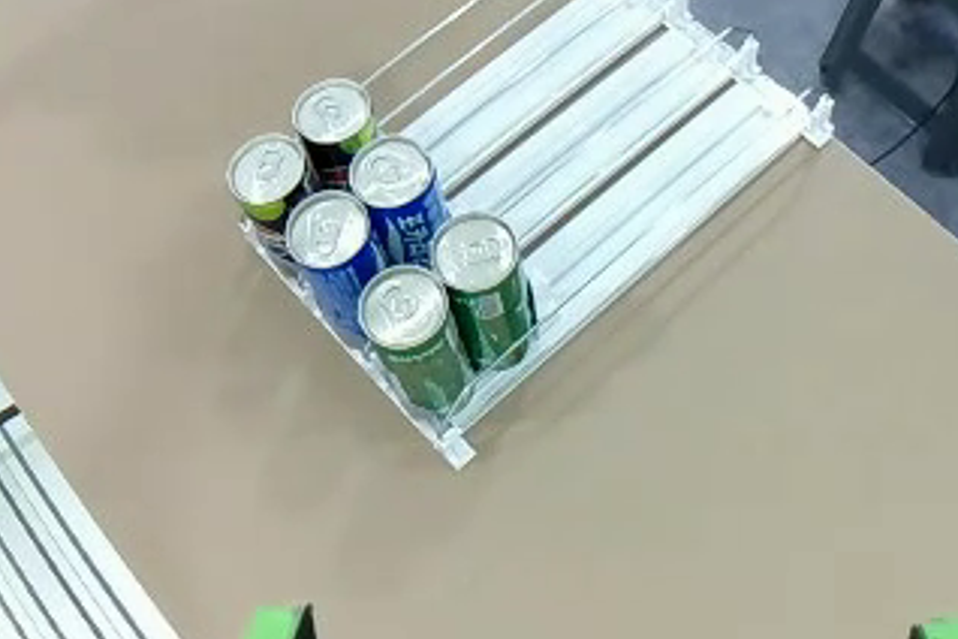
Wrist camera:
### Grasp planning: width of the blue can at (x=329, y=233)?
45 millimeters.

### width check, the green can at (x=477, y=251) vs 80 millimeters: is it wider
Nope.

### Is the rack at (x=616, y=122) nearer the camera than the green can at (x=477, y=251), or is it the reverse?
The green can.

